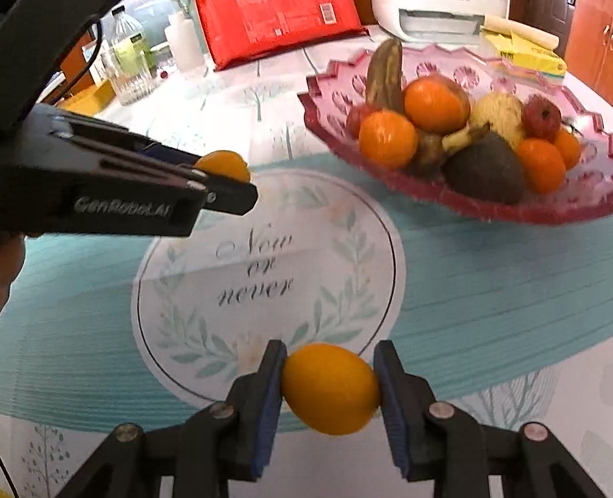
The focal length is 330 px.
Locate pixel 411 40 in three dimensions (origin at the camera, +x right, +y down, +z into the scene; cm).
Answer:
(18.4, -38.8, 48.0)

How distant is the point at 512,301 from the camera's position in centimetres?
17.6

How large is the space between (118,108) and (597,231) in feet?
2.447

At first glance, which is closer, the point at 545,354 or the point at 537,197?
the point at 545,354

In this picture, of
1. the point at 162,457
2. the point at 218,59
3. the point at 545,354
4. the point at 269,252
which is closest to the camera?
the point at 162,457

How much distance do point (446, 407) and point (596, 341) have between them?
0.173 metres

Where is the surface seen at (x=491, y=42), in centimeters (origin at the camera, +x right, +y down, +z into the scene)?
(28.0, -33.2, 36.7)

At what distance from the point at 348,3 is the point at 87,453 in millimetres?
720

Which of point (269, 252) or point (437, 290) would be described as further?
point (269, 252)

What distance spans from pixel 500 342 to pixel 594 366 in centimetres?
7.7

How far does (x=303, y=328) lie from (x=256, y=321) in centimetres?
3.1

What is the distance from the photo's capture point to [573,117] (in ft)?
0.693

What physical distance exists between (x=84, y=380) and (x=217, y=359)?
11.7cm

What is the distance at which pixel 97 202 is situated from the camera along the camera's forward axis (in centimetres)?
7.4

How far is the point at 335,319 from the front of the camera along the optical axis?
191 millimetres

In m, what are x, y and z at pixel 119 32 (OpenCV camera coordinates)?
(-0.406, -0.463, 0.485)

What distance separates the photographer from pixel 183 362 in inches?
7.35

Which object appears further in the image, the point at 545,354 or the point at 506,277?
the point at 506,277

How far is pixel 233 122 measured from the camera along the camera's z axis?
36.2cm

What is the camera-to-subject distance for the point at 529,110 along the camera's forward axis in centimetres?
18.0

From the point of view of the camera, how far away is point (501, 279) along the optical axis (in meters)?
0.188

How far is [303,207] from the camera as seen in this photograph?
25.3 cm

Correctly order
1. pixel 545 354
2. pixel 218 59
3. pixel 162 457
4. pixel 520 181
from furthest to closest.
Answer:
pixel 218 59 > pixel 520 181 > pixel 545 354 > pixel 162 457
